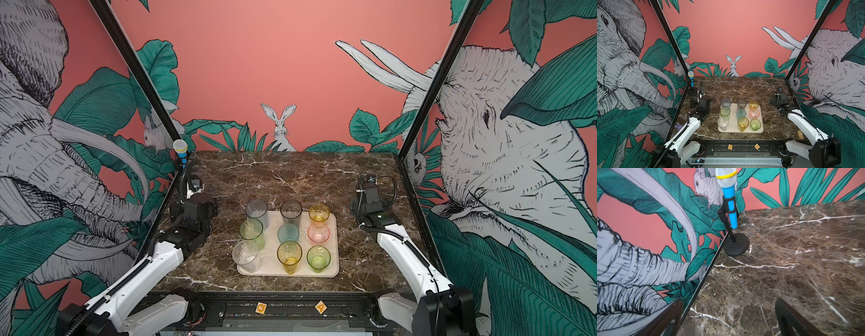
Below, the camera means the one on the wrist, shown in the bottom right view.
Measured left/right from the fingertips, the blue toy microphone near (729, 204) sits 3 mm to the right.
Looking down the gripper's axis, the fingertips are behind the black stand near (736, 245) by 282 mm.
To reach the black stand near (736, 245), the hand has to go right.
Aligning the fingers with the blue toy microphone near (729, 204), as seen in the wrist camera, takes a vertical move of 74 mm up.
